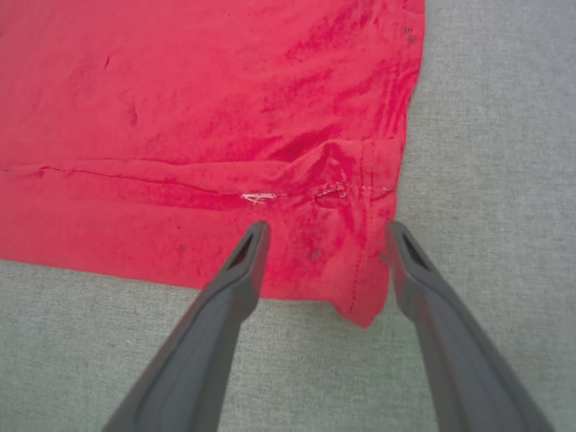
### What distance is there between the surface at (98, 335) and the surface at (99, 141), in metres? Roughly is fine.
Looks like 0.12 m.

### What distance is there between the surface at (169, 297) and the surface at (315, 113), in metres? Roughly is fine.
Looks like 0.14 m.

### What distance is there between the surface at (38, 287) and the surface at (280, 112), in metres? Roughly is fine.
Looks like 0.18 m.

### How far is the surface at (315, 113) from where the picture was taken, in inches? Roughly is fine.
Its depth is about 7 in.

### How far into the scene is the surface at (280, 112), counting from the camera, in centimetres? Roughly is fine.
18 cm from the camera.

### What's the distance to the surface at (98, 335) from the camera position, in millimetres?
Looks like 178 mm.

